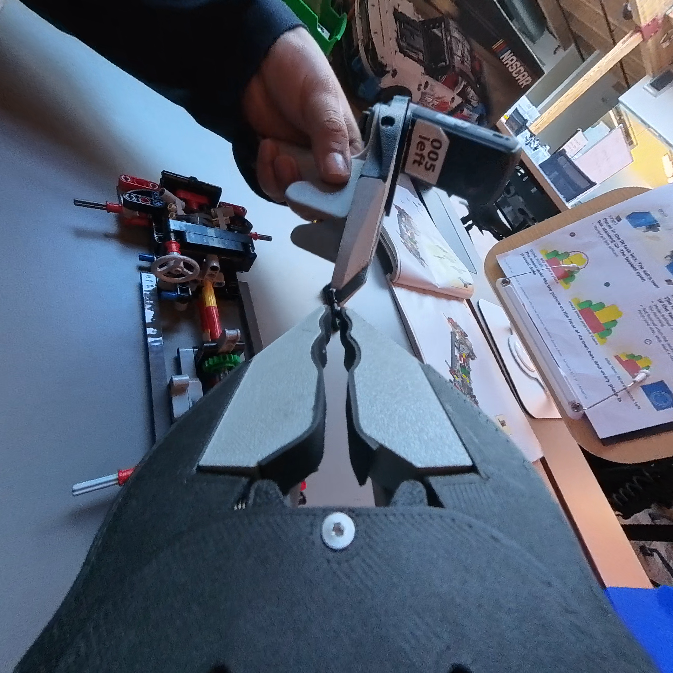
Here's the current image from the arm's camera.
Input: Is the spot at pixel 407,84 in front of the spot at pixel 536,116, as seen from the camera?
Output: Yes
Input: Quick one: depth of the spot at pixel 305,207? (Unit: centimeters)
Output: 16.3 centimetres from the camera.
Input: Camera distance of the spot at pixel 600,67? (Unit: centimeters)
Output: Looks like 471.7 centimetres.
Input: Quick one: depth of the spot at pixel 57,351? (Unit: centimeters)
Output: Roughly 15.0 centimetres from the viewpoint.
Input: What is the depth value of the spot at pixel 96,167? (Unit: centimeters)
Output: Close to 21.1 centimetres.
Input: Not the pixel distance, the real one: how far is the spot at pixel 96,167 from the spot at pixel 599,447? (Unit: centimeters)
Output: Somewhere around 59.1 centimetres.
Input: Let me know the depth of the spot at pixel 599,447. (Unit: centimeters)
Output: Its depth is about 35.4 centimetres.
